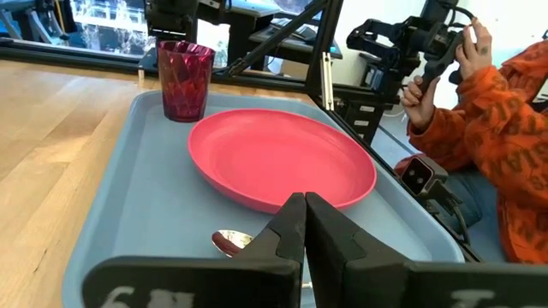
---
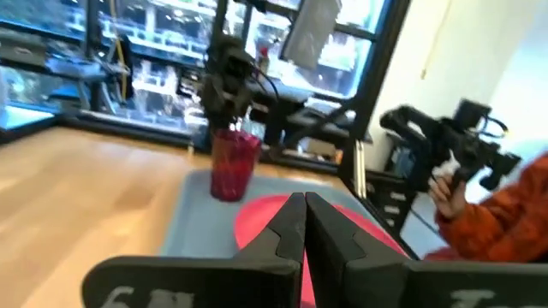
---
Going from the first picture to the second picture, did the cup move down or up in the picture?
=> down
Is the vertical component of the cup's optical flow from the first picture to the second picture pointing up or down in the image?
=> down
